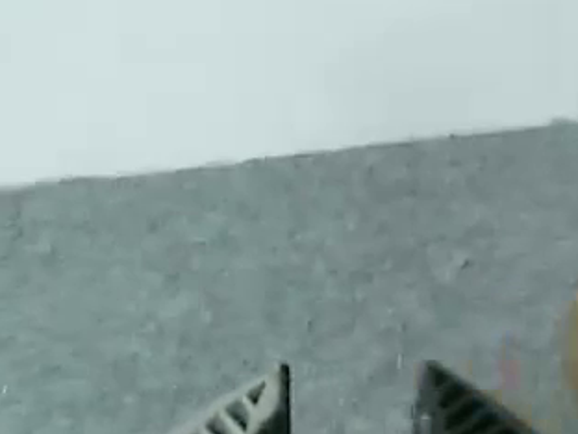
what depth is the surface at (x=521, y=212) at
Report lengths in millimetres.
405
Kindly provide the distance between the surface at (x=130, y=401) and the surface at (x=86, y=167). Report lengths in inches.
6.7
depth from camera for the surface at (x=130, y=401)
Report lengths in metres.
0.352
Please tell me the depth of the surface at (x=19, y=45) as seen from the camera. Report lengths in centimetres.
44.4
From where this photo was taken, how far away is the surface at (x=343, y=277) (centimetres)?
38.7
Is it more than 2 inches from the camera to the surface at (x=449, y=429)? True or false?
true
